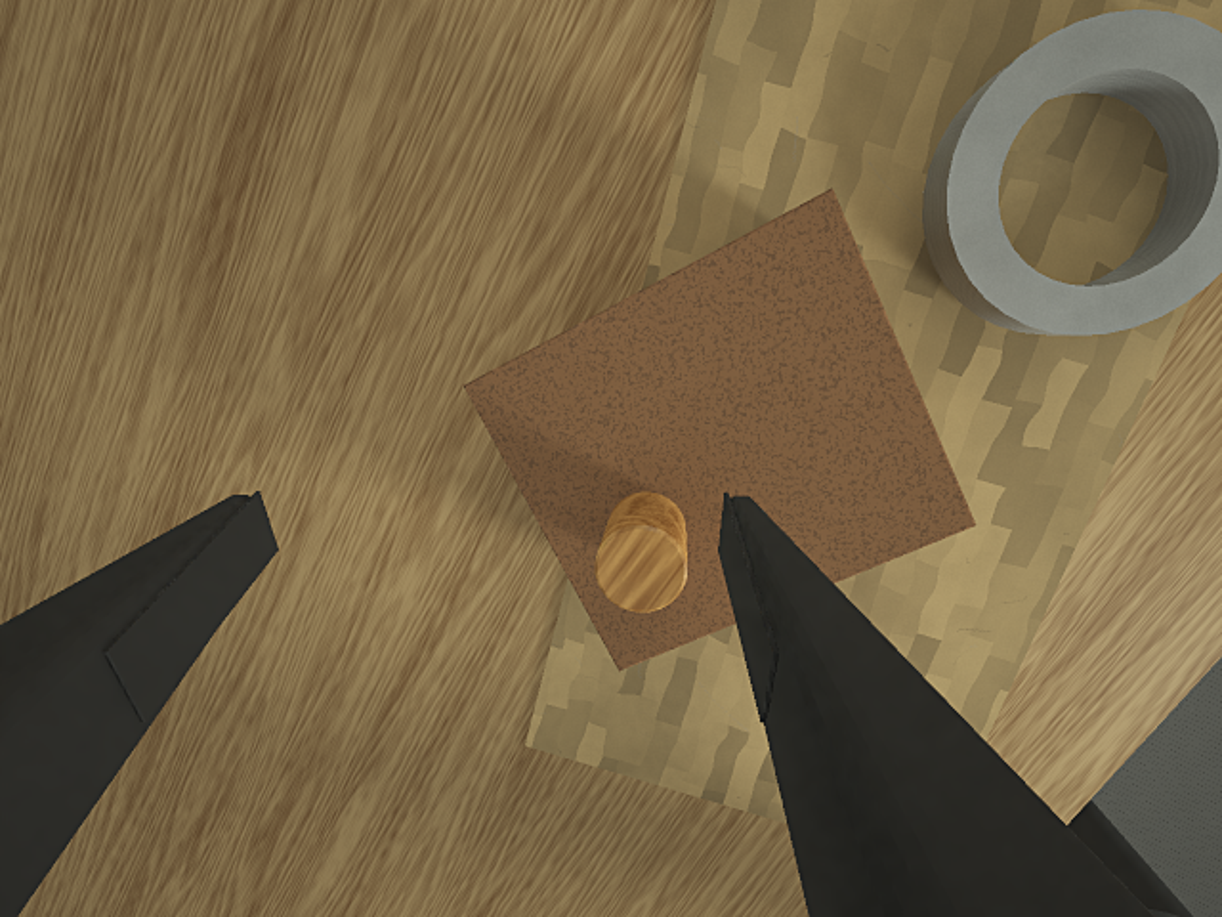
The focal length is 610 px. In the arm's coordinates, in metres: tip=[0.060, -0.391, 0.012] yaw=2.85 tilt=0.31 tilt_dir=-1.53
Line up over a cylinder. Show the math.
Cylinder: at (642, 553)
Going straight down, the gripper lands at: (586, 422)
Offset right in the picture ≈ 0.021 m
Offset up in the picture ≈ -0.031 m
Picture right, in the arm's axes = (cos(yaw), sin(yaw)) = (cos(2.85), sin(2.85)) = (-0.958, 0.287)
Picture up, in the arm's axes = (-sin(yaw), cos(yaw)) = (-0.287, -0.958)
Move = offset right × picture right + offset up × picture up = 0.021 × (-0.958, 0.287) + (-0.031) × (-0.287, -0.958) = (-0.011, 0.036) m
New position = tip + move = (0.060, -0.391) + (-0.011, 0.036) = (0.049, -0.355) m
Length of the move = √((-0.011)² + 0.036²) = 0.038 m
Lined up already (within 0.02 m)? 0.038 ≥ 0.02, so no
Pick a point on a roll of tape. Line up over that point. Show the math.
Roll of tape: at (1188, 128)
Going straight down, the gripper lands at: (586, 422)
Offset right in the picture ≈ 0.220 m
Offset up in the picture ≈ 0.105 m
Picture right, in the arm's axes = (cos(yaw), sin(yaw)) = (cos(2.85), sin(2.85)) = (-0.958, 0.287)
Picture up, in the arm's axes = (-sin(yaw), cos(yaw)) = (-0.287, -0.958)
Move = offset right × picture right + offset up × picture up = 0.220 × (-0.958, 0.287) + 0.105 × (-0.287, -0.958) = (-0.241, -0.037) m
New position = tip + move = (0.060, -0.391) + (-0.241, -0.037) = (-0.181, -0.428) m
Length of the move = √((-0.241)² + (-0.037)²) = 0.244 m
Lined up already (within 0.02 m)? 0.244 ≥ 0.02, so no
